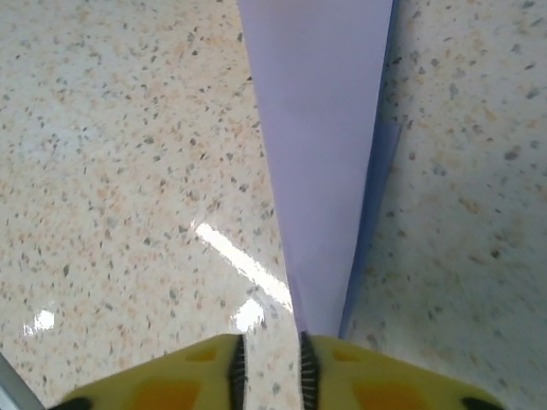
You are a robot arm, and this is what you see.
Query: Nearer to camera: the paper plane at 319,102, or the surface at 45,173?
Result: paper plane at 319,102
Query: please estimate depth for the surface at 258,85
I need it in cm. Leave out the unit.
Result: 14.2
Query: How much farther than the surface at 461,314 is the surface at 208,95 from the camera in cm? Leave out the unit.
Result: 3.2
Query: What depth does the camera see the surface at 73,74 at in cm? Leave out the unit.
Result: 17.7
